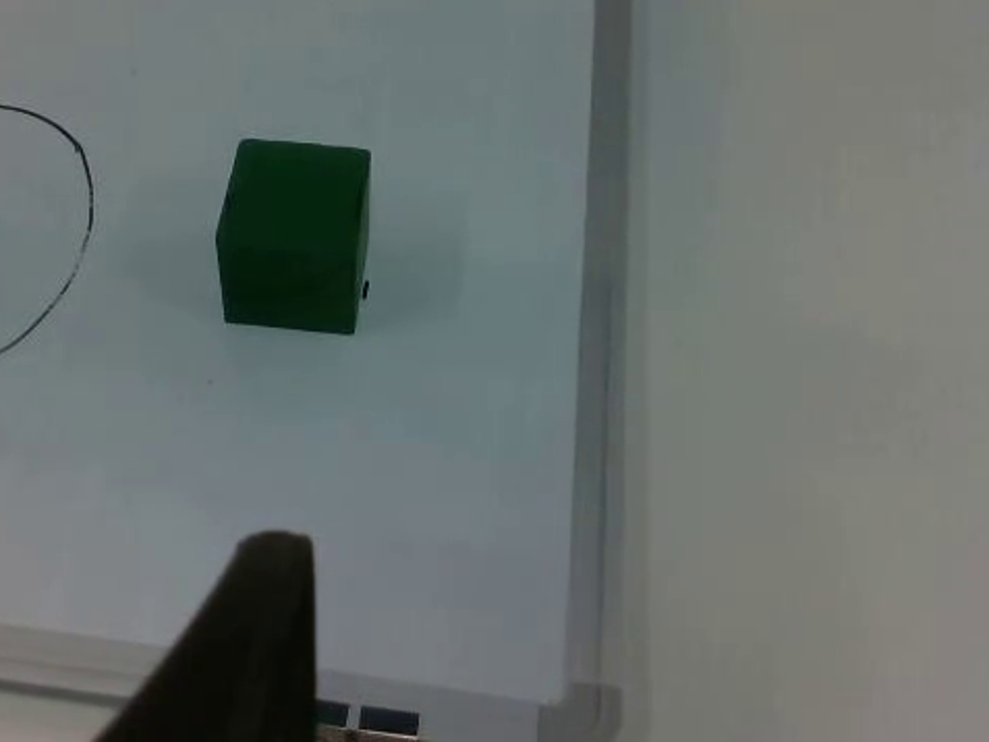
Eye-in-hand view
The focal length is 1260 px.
The estimated width of the green cube is 5.1 cm.
The black hand-drawn circle has a depth from the camera of 54.5 cm.
